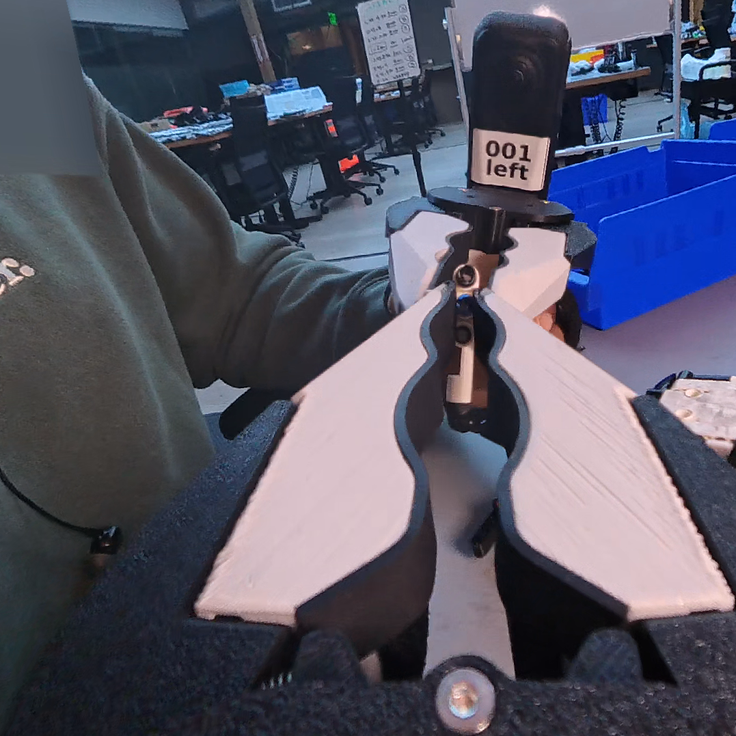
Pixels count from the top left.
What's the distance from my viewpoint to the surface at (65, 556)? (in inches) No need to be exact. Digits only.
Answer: 10
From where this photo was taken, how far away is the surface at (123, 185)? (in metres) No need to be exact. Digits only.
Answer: 0.39
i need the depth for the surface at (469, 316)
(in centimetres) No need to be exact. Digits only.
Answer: 13
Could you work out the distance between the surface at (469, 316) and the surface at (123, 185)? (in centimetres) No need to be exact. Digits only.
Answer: 33
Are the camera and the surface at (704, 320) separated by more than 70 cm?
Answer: no
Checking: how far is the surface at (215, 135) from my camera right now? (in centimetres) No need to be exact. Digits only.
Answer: 326
